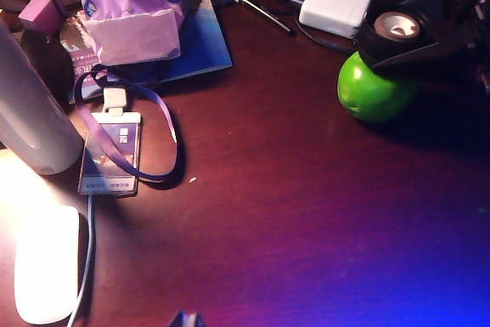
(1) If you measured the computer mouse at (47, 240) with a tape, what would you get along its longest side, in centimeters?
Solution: 11.3
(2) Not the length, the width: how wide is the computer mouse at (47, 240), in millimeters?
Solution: 60
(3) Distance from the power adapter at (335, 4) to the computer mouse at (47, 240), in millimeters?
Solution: 436
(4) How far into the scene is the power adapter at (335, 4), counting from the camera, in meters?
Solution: 0.493
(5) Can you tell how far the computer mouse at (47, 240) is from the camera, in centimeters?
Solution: 38.0
